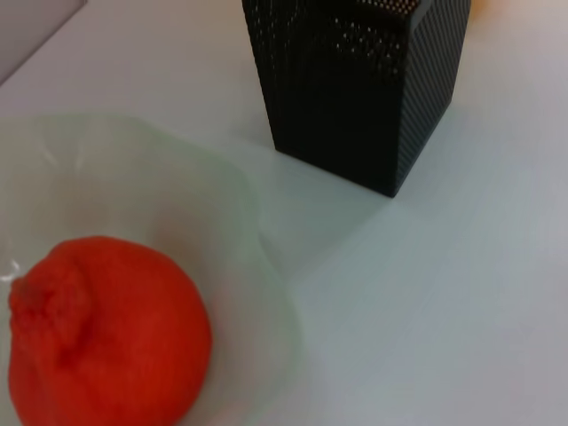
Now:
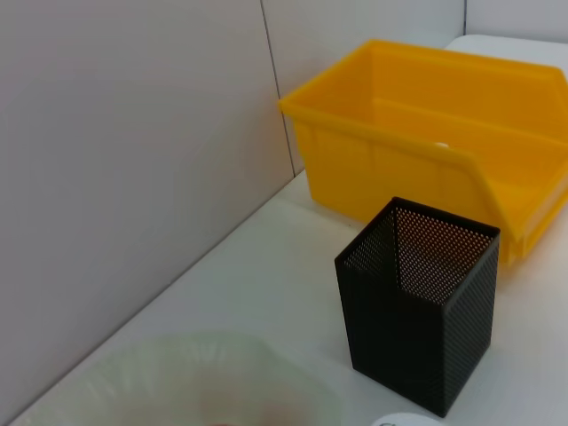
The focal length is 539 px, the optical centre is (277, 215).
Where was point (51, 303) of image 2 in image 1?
out of view
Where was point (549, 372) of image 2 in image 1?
[526, 128]
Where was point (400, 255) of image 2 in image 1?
out of view
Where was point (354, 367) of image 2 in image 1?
[277, 148]
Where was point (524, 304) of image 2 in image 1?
[493, 49]
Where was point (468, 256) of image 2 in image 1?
out of view
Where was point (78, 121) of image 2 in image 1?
out of view
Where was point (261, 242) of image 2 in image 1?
[143, 0]
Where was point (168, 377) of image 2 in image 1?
[11, 180]
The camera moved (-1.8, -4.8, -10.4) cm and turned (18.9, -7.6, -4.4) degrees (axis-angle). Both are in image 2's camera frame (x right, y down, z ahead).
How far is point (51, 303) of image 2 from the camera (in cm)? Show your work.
Match in image 1: out of view, so can't triangulate
Depth: about 40.6 cm
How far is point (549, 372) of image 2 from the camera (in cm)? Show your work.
Match in image 1: (526, 128)
Lens distortion: small
With the camera's turn undone = (526, 128) rotated by (-18.9, 7.6, 4.4) degrees = (621, 332)
Parallax in x = 621 - 549 = 72 px
Pixels from centre = 621 - 277 = 344 px
Depth = (focal length * move right - pixels from centre * move ahead) / parallax = (539 * (-1.8) - 344 * (-10.4)) / 72 = (-970.2 - (-3577.6)) / 72 = 2607.4 / 72 = 36.2 cm
